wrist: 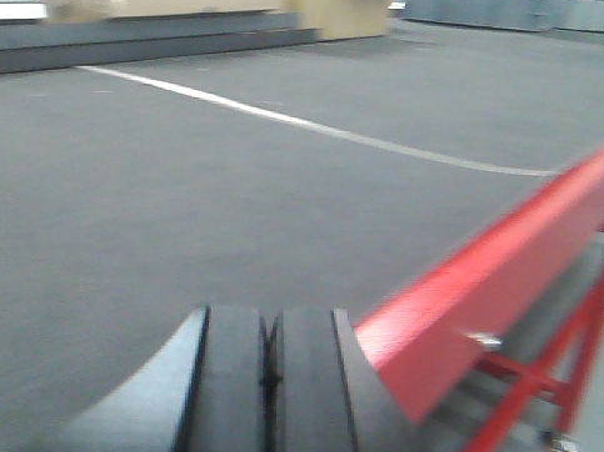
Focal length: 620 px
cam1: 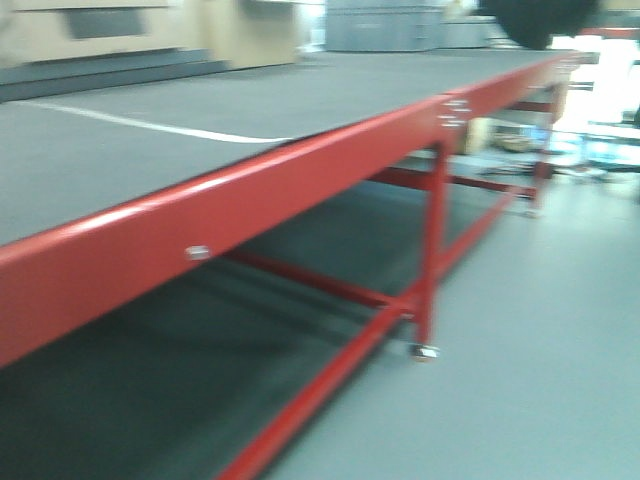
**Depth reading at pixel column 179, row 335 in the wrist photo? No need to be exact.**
Around 114 millimeters.

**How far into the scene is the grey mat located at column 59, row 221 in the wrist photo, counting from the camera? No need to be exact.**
Around 501 millimeters.

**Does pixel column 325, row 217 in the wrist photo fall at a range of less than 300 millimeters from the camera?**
No.

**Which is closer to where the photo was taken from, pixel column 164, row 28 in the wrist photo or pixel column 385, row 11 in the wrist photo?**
Pixel column 164, row 28 in the wrist photo.

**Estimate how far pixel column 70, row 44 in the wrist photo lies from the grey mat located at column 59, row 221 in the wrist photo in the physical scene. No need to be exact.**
Around 758 millimeters.

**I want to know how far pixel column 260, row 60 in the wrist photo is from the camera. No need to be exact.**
Around 1334 millimeters.

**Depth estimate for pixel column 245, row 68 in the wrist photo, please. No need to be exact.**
Around 1239 millimeters.

